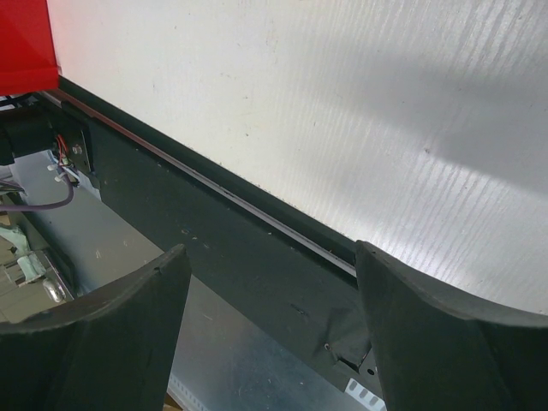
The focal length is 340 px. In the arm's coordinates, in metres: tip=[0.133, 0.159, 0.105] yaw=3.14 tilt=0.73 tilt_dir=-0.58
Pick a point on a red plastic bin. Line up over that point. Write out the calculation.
Red plastic bin: at (27, 55)
Where the gripper would land: (364, 177)
Gap right in the picture ≈ -0.407 m
Gap up in the picture ≈ 0.059 m
Picture right, in the arm's axes = (cos(yaw), sin(yaw)) = (cos(3.14), sin(3.14)) = (-1.000, 0.002)
Picture up, in the arm's axes = (-sin(yaw), cos(yaw)) = (-0.002, -1.000)
Move = gap right * picture right + gap up * picture up = -0.407 * (-1.000, 0.002) + 0.059 * (-0.002, -1.000) = (0.407, -0.060) m
Goal = tip + move = (0.133, 0.159) + (0.407, -0.060) = (0.540, 0.099) m
Length of the move = sqrt(0.407^2 + (-0.060)^2) = 0.411 m
Lined up before the move (within 0.02 m)? 0.411 >= 0.02, so no
